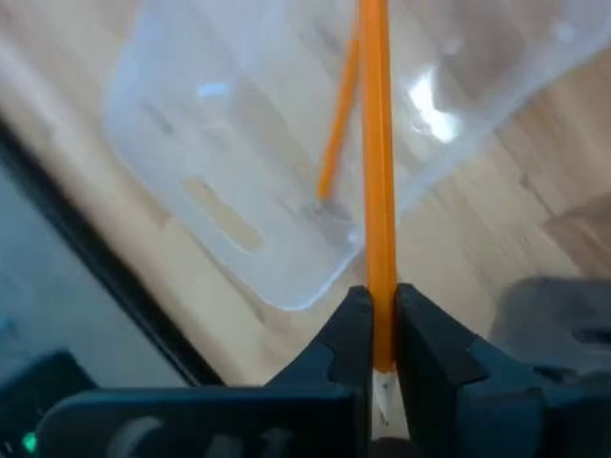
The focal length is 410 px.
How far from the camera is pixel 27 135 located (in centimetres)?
38.4

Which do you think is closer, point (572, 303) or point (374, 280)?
point (374, 280)

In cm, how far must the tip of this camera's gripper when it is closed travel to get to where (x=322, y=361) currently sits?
4.6

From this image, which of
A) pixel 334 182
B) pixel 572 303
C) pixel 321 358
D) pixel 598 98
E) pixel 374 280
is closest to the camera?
pixel 321 358

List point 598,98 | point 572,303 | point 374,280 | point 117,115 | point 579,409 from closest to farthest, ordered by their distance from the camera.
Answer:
1. point 579,409
2. point 374,280
3. point 598,98
4. point 572,303
5. point 117,115

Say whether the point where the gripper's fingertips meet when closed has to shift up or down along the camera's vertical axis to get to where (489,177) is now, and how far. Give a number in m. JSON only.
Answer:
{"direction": "up", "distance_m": 0.048}

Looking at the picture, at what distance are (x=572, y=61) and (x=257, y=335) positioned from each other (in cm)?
29.0

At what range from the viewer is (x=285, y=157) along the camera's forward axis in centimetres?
26.9

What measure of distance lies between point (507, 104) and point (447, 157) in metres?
0.039

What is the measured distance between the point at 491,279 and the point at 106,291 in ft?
1.118

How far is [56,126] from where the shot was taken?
0.362 meters

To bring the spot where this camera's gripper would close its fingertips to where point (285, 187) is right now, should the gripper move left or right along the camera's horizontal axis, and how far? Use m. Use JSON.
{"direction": "left", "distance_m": 0.033}

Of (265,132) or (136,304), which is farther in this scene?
(136,304)

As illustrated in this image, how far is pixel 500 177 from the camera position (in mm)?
211

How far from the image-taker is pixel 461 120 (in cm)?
20.9

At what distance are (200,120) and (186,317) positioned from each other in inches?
7.36

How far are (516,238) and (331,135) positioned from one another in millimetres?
122

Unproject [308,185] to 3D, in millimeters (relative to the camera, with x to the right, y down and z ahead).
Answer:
(3, -28, 269)

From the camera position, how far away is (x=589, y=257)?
0.205 metres

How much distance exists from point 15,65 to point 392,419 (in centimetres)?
41.5

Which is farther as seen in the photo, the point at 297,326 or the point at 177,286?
the point at 177,286

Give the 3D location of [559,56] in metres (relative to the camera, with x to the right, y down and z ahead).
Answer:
(0.116, -0.079, 0.178)

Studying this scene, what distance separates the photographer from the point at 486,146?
0.208m

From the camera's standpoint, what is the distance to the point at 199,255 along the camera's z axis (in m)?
0.345

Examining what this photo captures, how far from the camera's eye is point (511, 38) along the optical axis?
0.185m

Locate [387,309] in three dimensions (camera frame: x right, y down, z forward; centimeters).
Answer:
(1.9, 1.8, 9.3)

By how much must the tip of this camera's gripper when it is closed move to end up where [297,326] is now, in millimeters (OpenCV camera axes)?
(-26, 56, 219)
